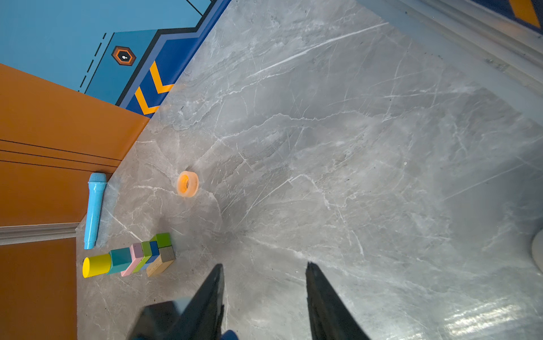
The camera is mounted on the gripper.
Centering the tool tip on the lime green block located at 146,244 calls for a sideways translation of 23.6 cm left.
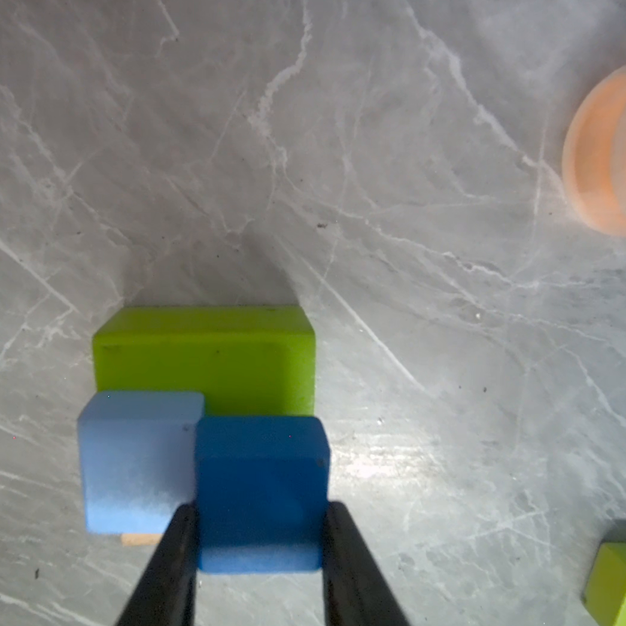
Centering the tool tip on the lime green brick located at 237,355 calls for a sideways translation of 0.5 cm left.
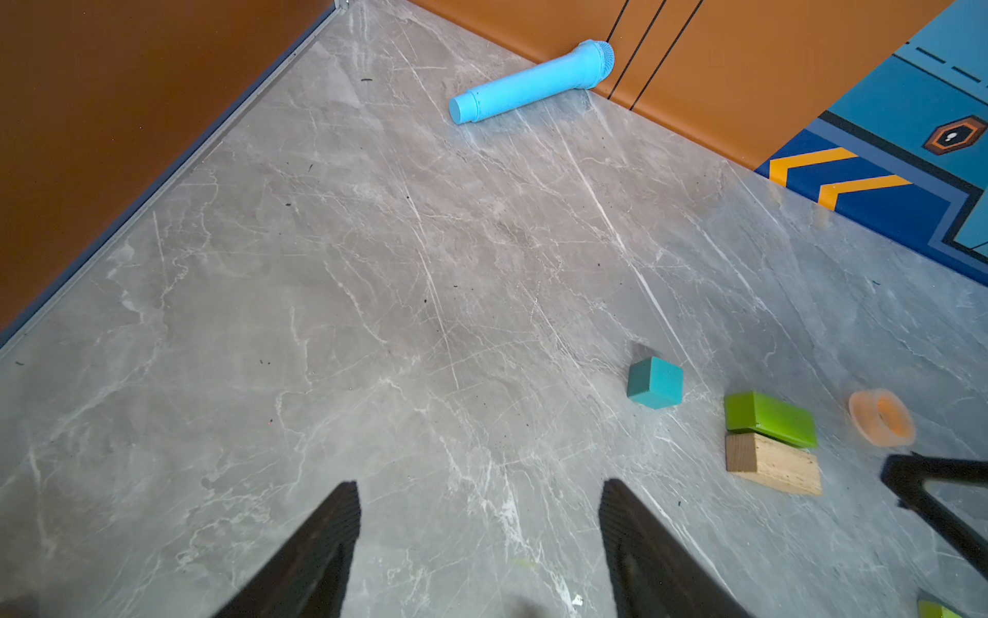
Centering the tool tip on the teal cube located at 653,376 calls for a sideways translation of 14.4 cm right.
